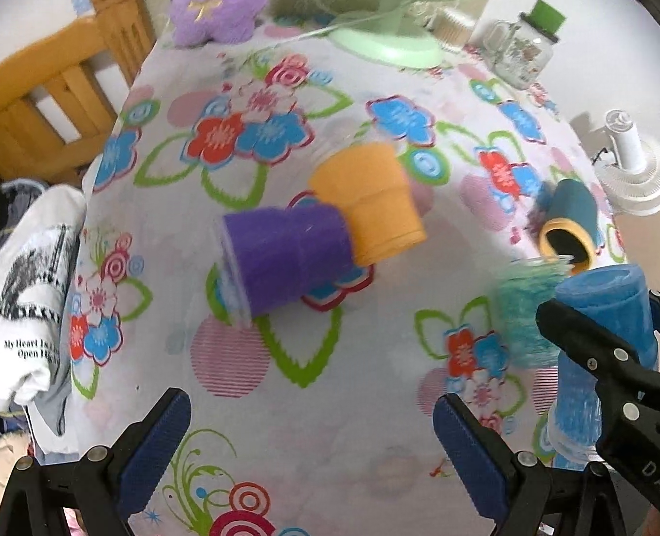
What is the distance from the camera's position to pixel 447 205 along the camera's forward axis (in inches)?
10.14

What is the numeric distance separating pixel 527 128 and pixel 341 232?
375 millimetres

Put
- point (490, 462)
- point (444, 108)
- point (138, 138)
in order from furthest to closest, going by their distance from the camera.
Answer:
point (444, 108) > point (138, 138) > point (490, 462)

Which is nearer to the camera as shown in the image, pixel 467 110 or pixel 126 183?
pixel 126 183

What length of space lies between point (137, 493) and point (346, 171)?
7.47 inches

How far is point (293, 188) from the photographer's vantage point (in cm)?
24.4

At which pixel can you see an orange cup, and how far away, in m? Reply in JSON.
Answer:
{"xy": [369, 200], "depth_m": 0.183}

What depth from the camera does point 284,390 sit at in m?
0.191

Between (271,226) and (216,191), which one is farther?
(216,191)

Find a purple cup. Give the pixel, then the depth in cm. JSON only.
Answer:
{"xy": [287, 263], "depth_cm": 16.1}

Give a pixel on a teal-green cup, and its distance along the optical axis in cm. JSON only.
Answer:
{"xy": [525, 317], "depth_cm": 17.8}

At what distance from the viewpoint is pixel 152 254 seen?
0.210m

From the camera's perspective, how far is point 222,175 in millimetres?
241

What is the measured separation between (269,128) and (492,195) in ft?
0.759

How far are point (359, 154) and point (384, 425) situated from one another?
0.185 meters

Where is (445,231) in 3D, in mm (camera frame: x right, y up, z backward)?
(101, 34, -248)

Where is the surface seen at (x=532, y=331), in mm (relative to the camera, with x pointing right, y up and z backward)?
(145, -40, -174)

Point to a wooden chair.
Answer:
(39, 108)

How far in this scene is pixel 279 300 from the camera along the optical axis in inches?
6.64

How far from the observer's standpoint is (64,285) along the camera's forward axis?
11.85 inches

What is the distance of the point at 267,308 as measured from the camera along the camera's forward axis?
0.548 ft
